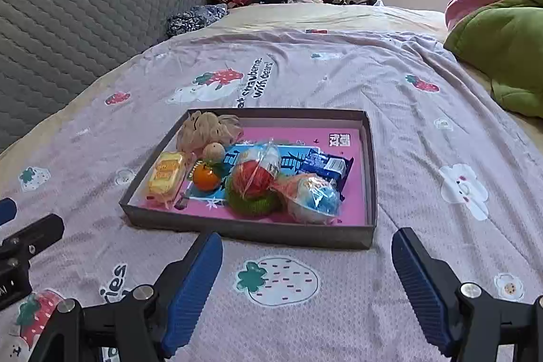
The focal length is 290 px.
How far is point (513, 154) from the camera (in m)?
0.36
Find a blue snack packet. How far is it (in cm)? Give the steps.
Location: (334, 168)
Endpoints: (307, 156), (347, 176)
Span in the image = √((347 − 307)² + (176 − 156)²) = 45 px
True span ≈ 5.6 cm
Distance = focal length × true span ÷ span in the image = 290 × 5.6 ÷ 45 = 36.1 cm
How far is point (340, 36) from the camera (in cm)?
81.0
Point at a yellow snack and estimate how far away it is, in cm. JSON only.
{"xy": [168, 174], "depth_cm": 34.2}
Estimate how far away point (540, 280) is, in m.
0.21
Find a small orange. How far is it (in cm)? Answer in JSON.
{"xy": [205, 179], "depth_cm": 34.1}
